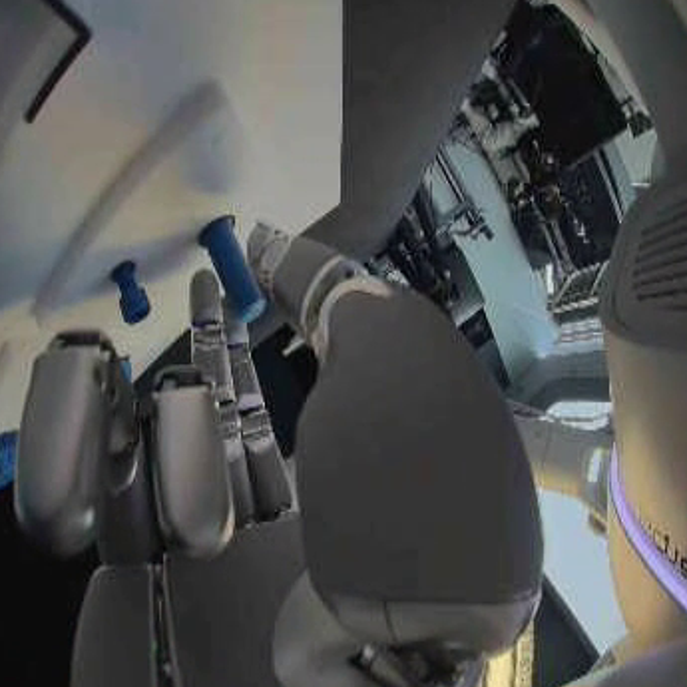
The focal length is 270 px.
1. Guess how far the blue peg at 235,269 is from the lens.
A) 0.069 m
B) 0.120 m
B) 0.120 m
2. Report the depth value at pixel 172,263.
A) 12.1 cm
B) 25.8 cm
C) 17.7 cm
A) 12.1 cm
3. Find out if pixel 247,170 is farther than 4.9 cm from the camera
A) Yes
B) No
A) Yes
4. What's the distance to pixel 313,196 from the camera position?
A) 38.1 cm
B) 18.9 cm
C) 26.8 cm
B) 18.9 cm
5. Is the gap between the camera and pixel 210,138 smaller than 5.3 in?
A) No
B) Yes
B) Yes
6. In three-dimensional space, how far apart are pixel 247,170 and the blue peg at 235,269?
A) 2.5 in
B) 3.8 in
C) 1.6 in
C) 1.6 in
